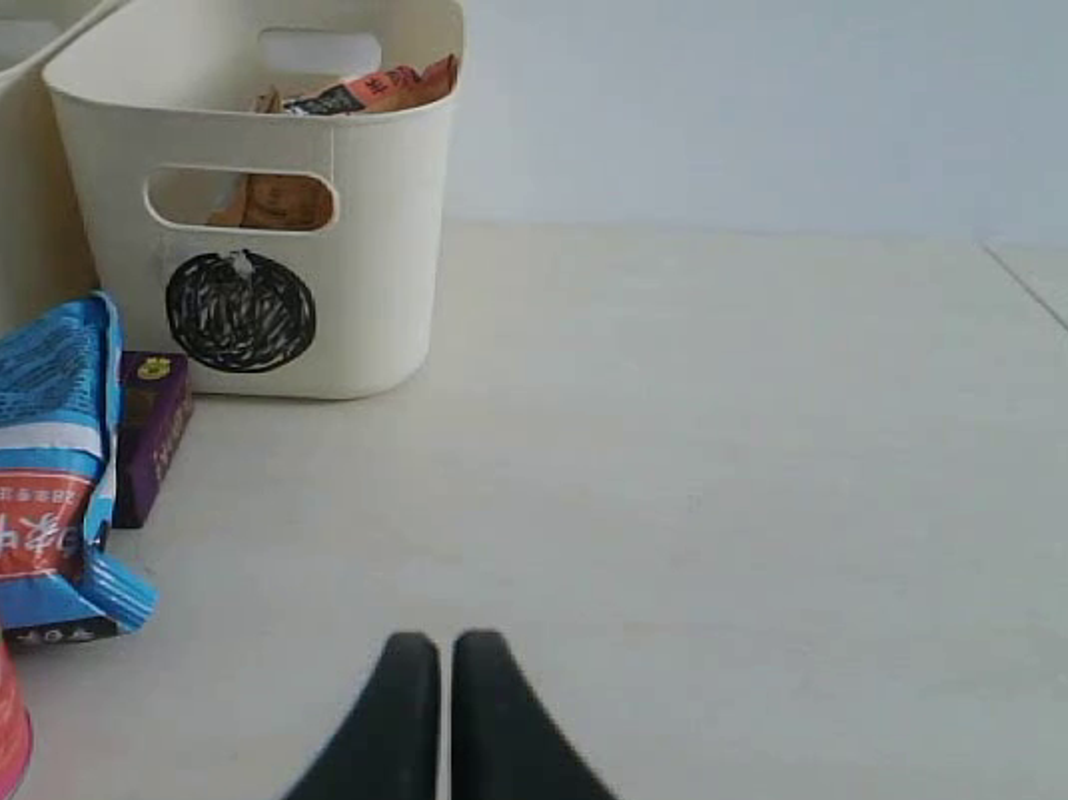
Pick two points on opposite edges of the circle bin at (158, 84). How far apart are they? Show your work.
Real span ≈ 15.4 cm
Edge pixels: (80, 199), (442, 199)
Span in the image = 442 − 80 = 362 px
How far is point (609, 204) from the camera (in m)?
0.65
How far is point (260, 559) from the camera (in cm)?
38.4
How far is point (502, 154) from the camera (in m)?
0.64
